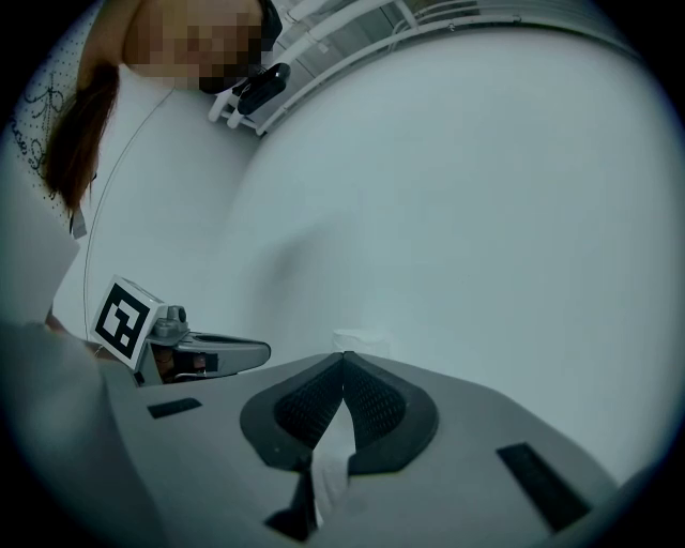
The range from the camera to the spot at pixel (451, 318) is 14.2 cm.
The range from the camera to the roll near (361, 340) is 18.5 cm.
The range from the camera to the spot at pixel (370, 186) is 24.5 cm.
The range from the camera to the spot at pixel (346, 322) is 21.3 cm.
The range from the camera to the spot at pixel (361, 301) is 20.7 cm.
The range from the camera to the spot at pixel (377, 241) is 21.4 cm.
